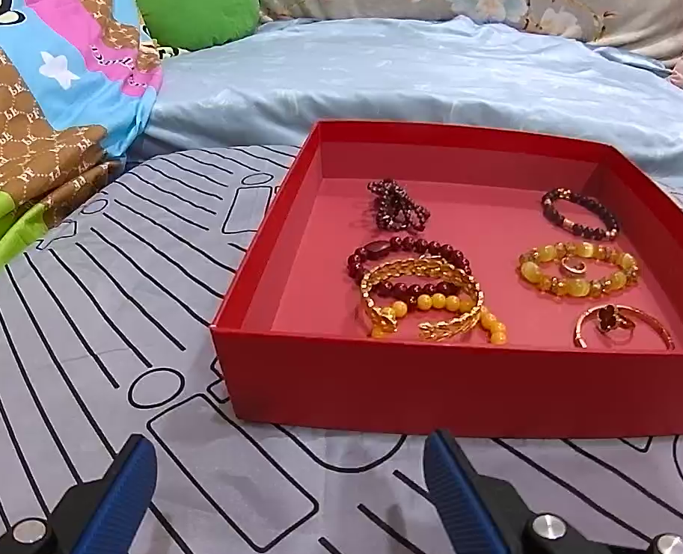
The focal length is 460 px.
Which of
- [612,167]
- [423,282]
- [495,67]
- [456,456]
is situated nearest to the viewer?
[456,456]

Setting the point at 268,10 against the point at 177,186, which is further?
the point at 268,10

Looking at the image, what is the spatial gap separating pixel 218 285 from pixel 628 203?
0.289 meters

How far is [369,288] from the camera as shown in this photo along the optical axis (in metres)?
0.229

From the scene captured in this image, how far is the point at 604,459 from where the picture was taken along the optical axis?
152mm

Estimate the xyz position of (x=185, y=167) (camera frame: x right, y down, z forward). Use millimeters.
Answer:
(-144, -105, 407)

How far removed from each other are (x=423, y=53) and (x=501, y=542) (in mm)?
809

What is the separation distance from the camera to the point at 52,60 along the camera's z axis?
42.5cm

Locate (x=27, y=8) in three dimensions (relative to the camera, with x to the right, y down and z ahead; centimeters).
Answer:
(-39.7, -37.3, 42.7)

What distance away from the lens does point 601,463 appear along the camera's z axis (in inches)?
5.88

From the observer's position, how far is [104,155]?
44.4 centimetres

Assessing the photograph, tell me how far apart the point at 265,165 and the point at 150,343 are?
0.231 m

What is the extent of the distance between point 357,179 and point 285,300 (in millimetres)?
156

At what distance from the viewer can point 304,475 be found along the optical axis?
0.154 meters

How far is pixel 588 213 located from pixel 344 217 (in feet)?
0.623

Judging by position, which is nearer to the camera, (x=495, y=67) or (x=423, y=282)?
(x=423, y=282)

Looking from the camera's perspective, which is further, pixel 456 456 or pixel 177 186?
pixel 177 186

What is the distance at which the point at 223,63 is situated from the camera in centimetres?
69.8

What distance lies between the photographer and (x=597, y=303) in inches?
9.01

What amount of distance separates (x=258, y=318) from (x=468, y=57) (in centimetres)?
73.5

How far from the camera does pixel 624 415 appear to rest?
0.148 metres

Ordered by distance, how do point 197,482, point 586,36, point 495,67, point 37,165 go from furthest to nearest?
point 586,36
point 495,67
point 37,165
point 197,482

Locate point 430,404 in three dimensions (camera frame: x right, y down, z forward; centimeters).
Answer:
(3.2, 4.4, 15.4)
